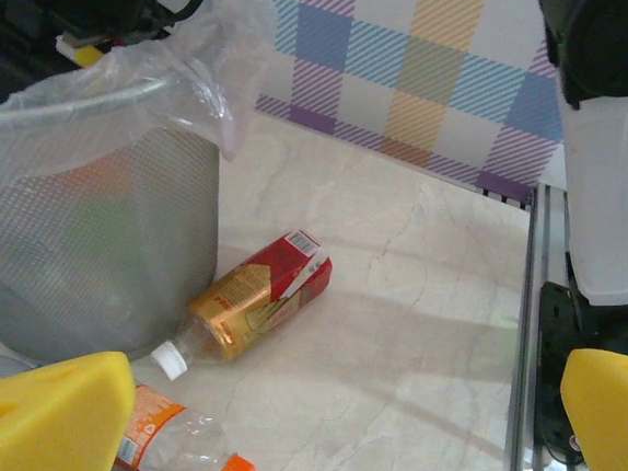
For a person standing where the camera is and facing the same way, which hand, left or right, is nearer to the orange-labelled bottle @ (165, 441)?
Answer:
left
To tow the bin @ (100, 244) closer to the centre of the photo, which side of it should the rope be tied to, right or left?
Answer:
right
